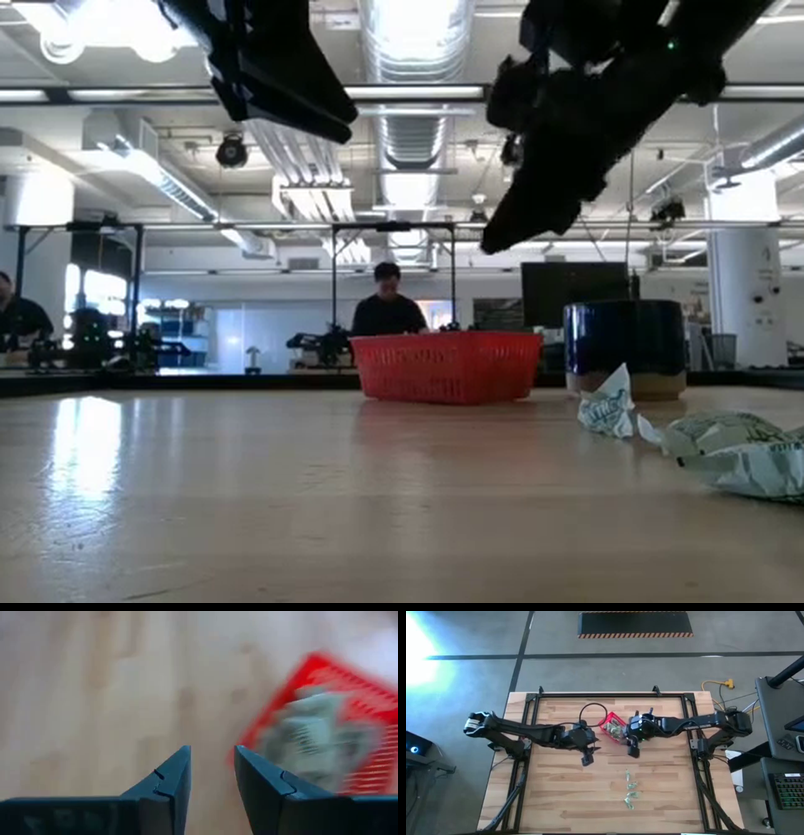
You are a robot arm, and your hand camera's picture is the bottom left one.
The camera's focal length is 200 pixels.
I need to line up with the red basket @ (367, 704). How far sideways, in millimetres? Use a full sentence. The left/right displacement of the red basket @ (367, 704) relative to the tool tip is 163 millimetres right.
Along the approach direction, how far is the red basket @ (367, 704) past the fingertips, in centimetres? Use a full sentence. Ignoring sideways offset, the red basket @ (367, 704) is ahead of the fingertips along the approach axis by 10.4 centimetres.
